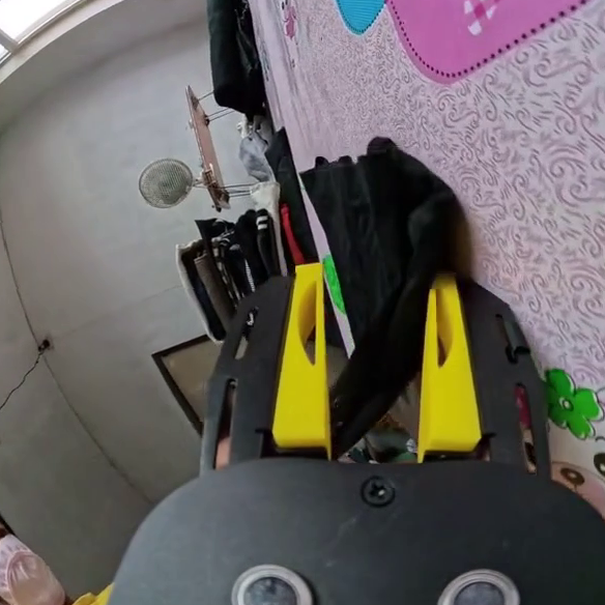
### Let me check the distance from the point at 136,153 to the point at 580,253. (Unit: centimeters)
approximately 218.4 centimeters

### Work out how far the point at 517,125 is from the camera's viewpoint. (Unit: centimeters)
approximately 5.8 centimeters

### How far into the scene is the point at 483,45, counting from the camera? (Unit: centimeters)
approximately 5.3 centimeters

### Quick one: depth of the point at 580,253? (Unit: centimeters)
approximately 5.4 centimeters

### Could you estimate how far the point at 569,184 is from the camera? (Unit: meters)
approximately 0.049 meters

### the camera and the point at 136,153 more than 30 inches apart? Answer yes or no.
yes

